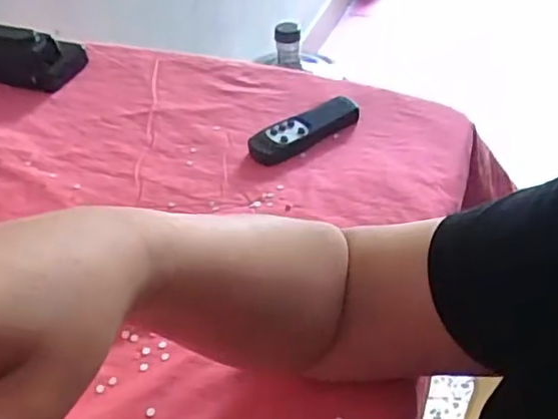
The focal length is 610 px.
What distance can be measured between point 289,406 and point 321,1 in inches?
103.99

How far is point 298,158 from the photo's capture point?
0.559 m

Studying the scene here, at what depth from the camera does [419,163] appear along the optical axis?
54.3 centimetres

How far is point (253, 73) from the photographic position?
27.02 inches

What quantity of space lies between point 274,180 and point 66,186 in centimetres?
18.6

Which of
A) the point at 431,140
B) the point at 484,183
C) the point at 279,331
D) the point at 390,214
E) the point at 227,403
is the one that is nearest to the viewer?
the point at 279,331

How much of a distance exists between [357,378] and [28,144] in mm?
404

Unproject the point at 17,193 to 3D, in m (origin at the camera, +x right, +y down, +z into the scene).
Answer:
(-0.230, -0.014, 0.533)

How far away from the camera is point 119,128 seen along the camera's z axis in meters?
0.609

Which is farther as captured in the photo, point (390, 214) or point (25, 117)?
point (25, 117)

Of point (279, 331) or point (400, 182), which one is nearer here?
point (279, 331)

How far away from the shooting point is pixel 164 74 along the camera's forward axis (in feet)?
2.248

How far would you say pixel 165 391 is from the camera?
388 mm

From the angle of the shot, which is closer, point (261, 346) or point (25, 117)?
point (261, 346)

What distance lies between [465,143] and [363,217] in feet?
0.504

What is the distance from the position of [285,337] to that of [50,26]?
1.631 meters

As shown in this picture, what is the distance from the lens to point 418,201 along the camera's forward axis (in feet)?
1.655

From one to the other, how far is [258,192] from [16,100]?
0.312 metres

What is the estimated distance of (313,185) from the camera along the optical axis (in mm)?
523

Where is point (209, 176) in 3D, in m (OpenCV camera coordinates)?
(-0.062, -0.029, 0.547)

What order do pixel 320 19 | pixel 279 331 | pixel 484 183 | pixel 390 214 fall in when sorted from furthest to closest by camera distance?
1. pixel 320 19
2. pixel 484 183
3. pixel 390 214
4. pixel 279 331

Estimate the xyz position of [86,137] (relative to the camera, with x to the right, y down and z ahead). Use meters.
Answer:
(-0.189, -0.071, 0.598)

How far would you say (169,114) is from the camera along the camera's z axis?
24.69 inches
